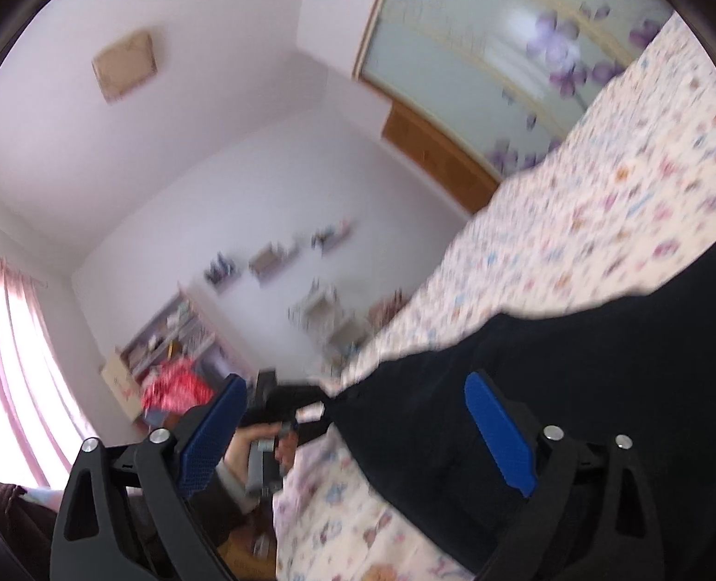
[request] Find the sheet. Give the pixel, then the depth in m.
[reply] (x=589, y=202), 0.33 meters
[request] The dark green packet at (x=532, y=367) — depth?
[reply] Dark green packet not visible
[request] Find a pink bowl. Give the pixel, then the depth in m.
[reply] Not in the image
[request] Less than 5 meters between the lens and the spot at (x=250, y=280)? Yes or no?
[reply] Yes
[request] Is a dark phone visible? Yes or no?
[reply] No
